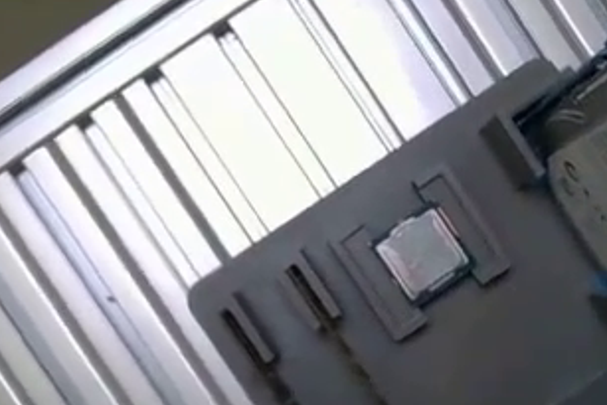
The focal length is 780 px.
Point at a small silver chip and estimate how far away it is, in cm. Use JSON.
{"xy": [424, 253], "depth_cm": 35.7}
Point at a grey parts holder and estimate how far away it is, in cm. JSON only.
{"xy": [410, 326], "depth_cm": 35.9}
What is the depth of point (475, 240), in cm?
36.0
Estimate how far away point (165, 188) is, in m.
0.374
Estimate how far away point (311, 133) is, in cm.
37.3
